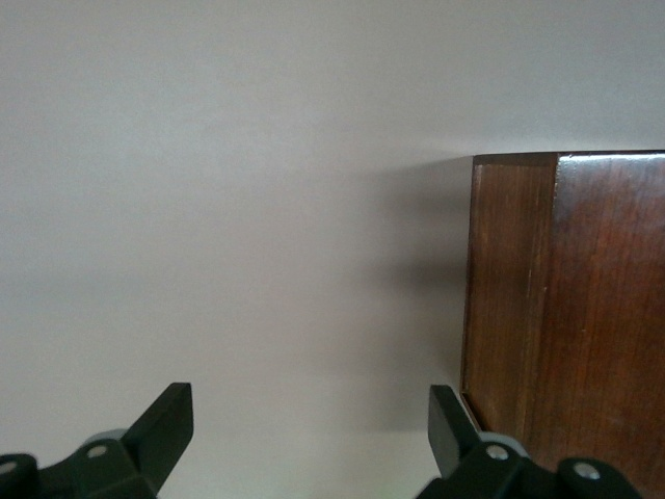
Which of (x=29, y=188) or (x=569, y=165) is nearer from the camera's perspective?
(x=569, y=165)

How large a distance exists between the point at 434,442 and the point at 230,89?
489 millimetres

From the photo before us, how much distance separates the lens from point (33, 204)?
544 millimetres

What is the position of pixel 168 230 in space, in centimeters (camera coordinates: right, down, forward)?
(-22.9, -3.3, 55.0)

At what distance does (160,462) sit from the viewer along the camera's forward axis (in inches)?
4.94

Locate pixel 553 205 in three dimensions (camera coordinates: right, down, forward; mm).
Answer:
(177, -40, 326)

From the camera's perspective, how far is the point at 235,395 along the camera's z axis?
1.978 feet

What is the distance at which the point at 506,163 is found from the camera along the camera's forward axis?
41.9 centimetres

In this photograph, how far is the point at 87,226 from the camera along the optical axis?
0.550 m

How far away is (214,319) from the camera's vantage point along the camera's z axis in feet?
1.893

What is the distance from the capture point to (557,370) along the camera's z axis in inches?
14.05

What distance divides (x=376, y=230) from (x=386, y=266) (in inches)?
2.07

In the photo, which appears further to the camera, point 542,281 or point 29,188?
point 29,188

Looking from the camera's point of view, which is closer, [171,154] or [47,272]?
[171,154]

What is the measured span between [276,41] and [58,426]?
0.651 meters

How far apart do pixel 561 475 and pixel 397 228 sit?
45.6cm

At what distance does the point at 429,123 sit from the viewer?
1.688ft

